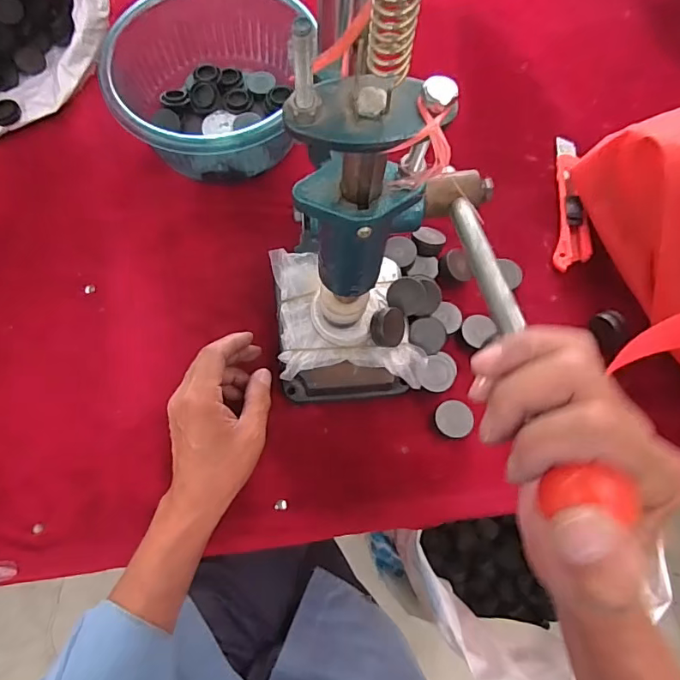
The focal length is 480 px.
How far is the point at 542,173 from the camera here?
53.8 cm

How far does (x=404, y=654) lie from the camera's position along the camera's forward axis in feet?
1.647

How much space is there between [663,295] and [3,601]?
1292 mm

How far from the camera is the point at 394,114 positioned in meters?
0.215

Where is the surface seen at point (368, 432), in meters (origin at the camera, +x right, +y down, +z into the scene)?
(0.023, 0.083, 0.427)

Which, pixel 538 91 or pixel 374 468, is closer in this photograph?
pixel 374 468

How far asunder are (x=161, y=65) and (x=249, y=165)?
0.173 metres

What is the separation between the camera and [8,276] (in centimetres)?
45.0

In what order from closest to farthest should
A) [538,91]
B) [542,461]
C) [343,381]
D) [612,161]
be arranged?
[542,461]
[343,381]
[612,161]
[538,91]

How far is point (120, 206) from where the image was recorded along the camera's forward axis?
19.58 inches

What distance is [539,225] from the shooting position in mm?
512

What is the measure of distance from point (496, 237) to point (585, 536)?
36.9cm

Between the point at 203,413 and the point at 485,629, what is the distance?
0.480 meters

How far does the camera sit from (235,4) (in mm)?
522

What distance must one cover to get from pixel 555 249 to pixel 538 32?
298 millimetres

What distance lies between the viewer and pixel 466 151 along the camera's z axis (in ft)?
1.764

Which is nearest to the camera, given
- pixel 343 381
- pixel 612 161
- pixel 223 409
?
pixel 223 409

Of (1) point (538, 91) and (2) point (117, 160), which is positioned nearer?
(2) point (117, 160)

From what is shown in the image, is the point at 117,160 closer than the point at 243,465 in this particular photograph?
No

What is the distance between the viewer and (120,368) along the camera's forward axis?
0.435m

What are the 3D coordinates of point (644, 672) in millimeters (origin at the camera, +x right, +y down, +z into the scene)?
(151, 168, 252)

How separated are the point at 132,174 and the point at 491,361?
0.453 meters

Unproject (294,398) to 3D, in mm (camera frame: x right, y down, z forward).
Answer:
(-43, 53, 427)
